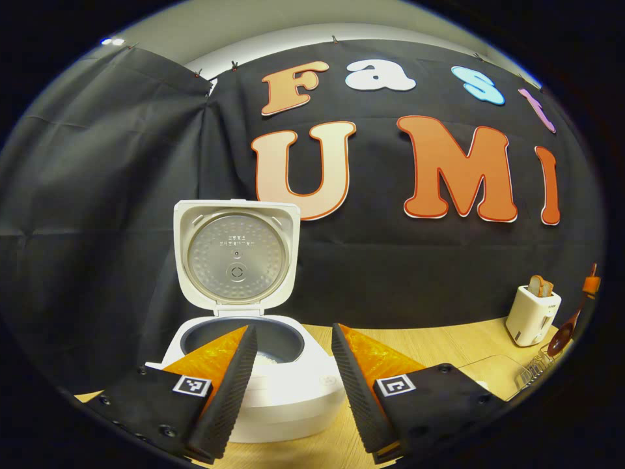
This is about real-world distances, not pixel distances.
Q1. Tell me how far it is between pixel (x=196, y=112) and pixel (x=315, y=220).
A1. approximately 0.848 meters

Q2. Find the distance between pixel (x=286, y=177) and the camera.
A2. approximately 0.607 meters

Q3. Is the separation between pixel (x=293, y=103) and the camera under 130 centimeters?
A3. yes

